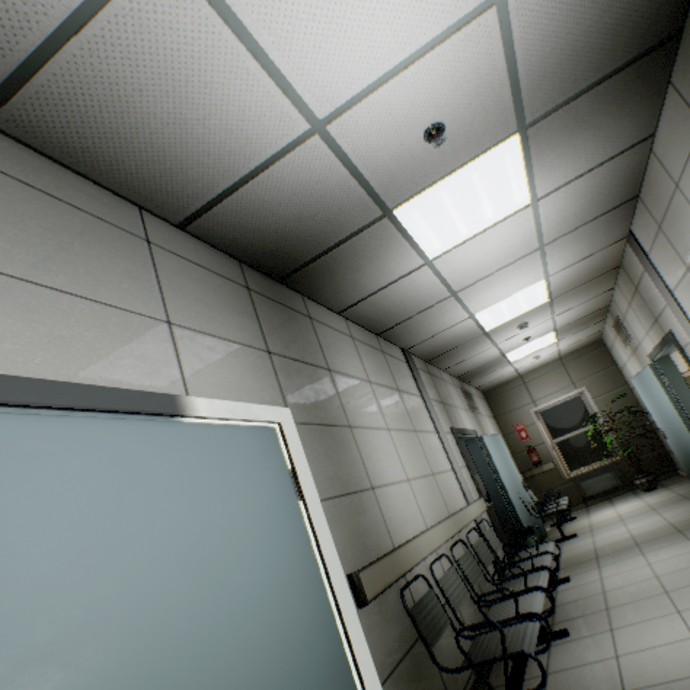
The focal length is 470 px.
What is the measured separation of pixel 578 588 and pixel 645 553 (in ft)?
3.16

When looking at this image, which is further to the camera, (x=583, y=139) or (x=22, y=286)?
(x=583, y=139)

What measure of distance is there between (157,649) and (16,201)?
1693 millimetres

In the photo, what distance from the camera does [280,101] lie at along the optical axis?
2.24 m

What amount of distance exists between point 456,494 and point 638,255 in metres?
3.46

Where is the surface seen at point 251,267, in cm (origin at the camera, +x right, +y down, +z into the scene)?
(-66, -55, 337)

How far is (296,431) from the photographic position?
9.11 ft

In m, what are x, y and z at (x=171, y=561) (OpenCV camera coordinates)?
(-0.61, 0.76, 1.65)

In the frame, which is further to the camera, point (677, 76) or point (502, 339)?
point (502, 339)

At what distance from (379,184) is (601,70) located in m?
1.46

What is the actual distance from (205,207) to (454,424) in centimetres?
523

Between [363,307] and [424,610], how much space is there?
2.67 m

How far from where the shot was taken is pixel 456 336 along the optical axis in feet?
21.4

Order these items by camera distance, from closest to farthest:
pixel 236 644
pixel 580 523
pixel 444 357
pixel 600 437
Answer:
pixel 236 644, pixel 444 357, pixel 580 523, pixel 600 437

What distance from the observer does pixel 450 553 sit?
4127mm

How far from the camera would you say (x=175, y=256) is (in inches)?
103

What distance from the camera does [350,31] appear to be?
2.04 metres

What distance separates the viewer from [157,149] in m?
2.25

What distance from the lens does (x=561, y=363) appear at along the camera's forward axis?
35.5 ft

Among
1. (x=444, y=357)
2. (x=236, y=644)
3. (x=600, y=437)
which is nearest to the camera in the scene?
(x=236, y=644)

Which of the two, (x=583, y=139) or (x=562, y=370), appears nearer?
(x=583, y=139)

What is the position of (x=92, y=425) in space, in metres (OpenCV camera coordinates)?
(-0.87, 0.28, 1.65)

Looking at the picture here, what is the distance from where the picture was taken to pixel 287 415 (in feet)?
9.12
